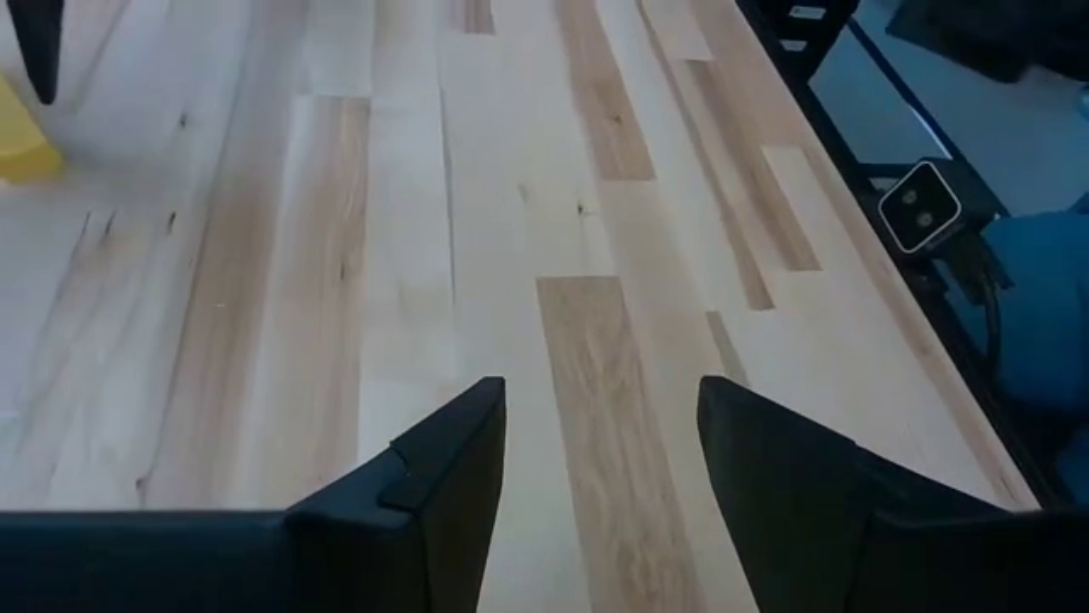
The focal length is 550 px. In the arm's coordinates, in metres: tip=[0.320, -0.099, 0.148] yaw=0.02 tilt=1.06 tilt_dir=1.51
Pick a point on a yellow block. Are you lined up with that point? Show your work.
Yellow block: pixel (31, 162)
Where the gripper would land if it went straight down: (524, 586)
Error right in the image ≈ -0.261 m
Error up in the image ≈ 0.180 m
Image right, in the arm's axes = (cos(yaw), sin(yaw)) = (cos(0.02), sin(0.02)) = (1.000, 0.020)
Image up, in the arm's axes = (-sin(yaw), cos(yaw)) = (-0.020, 1.000)
Move = error right × image right + error up × image up = -0.261 × (1.000, 0.020) + 0.180 × (-0.020, 1.000) = (-0.265, 0.175) m
Target = tip + move = (0.320, -0.099) + (-0.265, 0.175) = (0.055, 0.076) m
Length of the move = √((-0.265)² + 0.175²) = 0.318 m
Lined up (within 0.02 m)? 0.318 ≥ 0.02, so no
